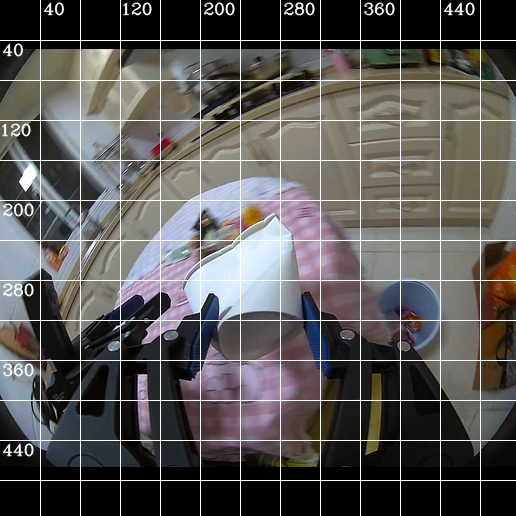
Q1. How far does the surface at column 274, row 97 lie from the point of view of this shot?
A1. About 0.659m

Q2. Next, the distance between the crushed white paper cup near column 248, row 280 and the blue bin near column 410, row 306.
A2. About 0.794m

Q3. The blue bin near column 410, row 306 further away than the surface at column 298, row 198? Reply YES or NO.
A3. YES

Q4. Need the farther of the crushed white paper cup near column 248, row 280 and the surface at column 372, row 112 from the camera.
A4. The surface at column 372, row 112

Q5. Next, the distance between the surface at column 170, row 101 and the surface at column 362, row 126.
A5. About 1.529m

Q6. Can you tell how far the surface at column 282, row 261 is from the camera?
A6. About 0.123m

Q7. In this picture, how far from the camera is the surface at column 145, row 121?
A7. About 1.478m

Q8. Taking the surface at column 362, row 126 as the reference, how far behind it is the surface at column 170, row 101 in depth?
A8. About 0.660m

